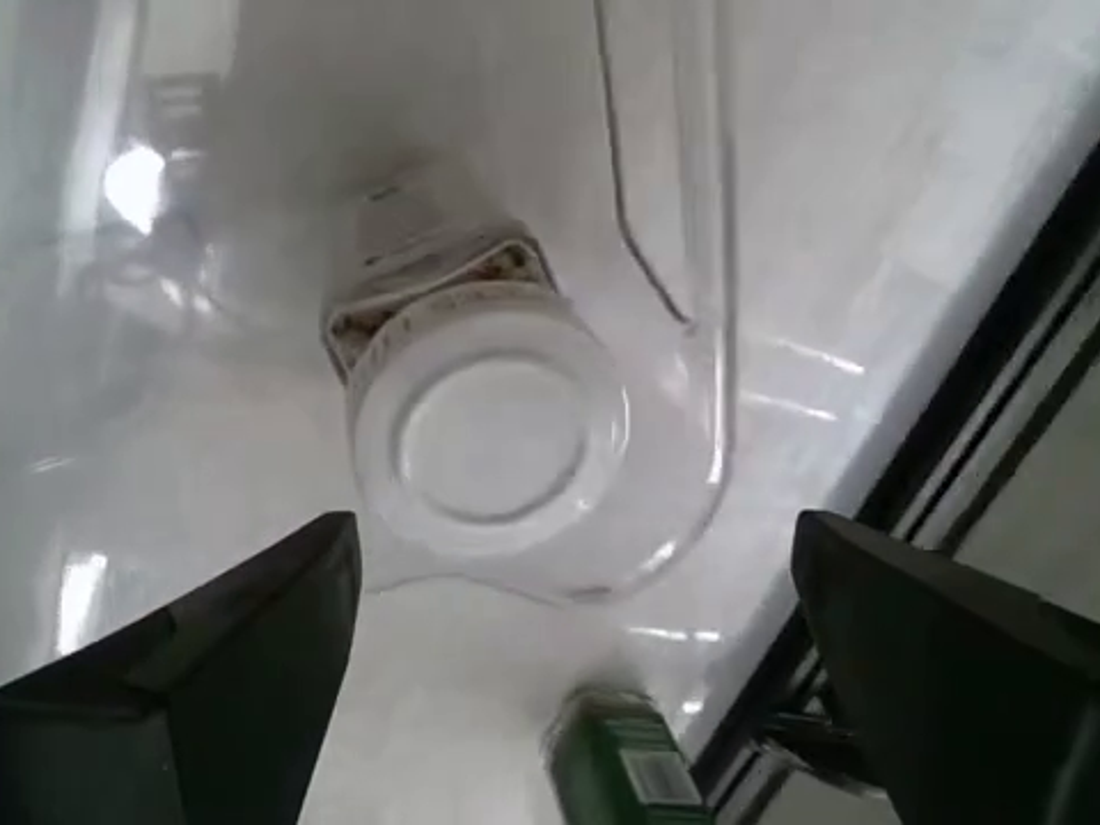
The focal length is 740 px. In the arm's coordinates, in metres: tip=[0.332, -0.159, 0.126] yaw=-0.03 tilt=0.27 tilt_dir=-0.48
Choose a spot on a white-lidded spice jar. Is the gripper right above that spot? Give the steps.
White-lidded spice jar: at (482, 425)
Where the gripper would land: (581, 515)
Offset right in the image ≈ -0.015 m
Offset up in the image ≈ 0.017 m
Image right, in the arm's axes = (cos(yaw), sin(yaw)) = (cos(-0.03), sin(-0.03)) = (1.000, -0.030)
Image up, in the arm's axes = (-sin(yaw), cos(yaw)) = (0.030, 1.000)
Move = offset right × image right + offset up × image up = -0.015 × (1.000, -0.030) + 0.017 × (0.030, 1.000) = (-0.014, 0.017) m
New position = tip + move = (0.332, -0.159) + (-0.014, 0.017) = (0.318, -0.142) m
Length of the move = √((-0.014)² + 0.017²) = 0.022 m
Lined up (within 0.02 m)? 0.022 ≥ 0.02, so no
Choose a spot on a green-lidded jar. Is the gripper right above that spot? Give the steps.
Green-lidded jar: at (622, 757)
Where the gripper would land: (581, 515)
Offset right in the image ≈ 0.052 m
Offset up in the image ≈ -0.182 m
Image right, in the arm's axes = (cos(yaw), sin(yaw)) = (cos(-0.03), sin(-0.03)) = (1.000, -0.030)
Image up, in the arm's axes = (-sin(yaw), cos(yaw)) = (0.030, 1.000)
Move = offset right × image right + offset up × image up = 0.052 × (1.000, -0.030) + (-0.182) × (0.030, 1.000) = (0.047, -0.184) m
New position = tip + move = (0.332, -0.159) + (0.047, -0.184) = (0.379, -0.343) m
Length of the move = √(0.047² + (-0.184)²) = 0.190 m
Lined up (within 0.02 m)? 0.190 ≥ 0.02, so no
